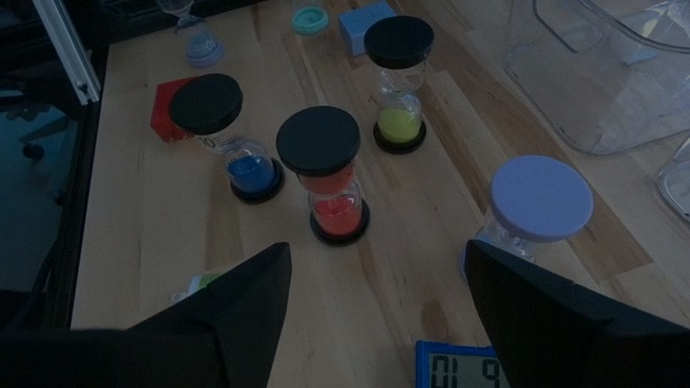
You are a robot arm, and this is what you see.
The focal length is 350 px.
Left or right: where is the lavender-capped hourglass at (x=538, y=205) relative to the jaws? Confirmed: right.
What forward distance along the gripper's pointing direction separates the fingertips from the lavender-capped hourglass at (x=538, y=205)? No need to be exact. 50 mm from the fingertips.
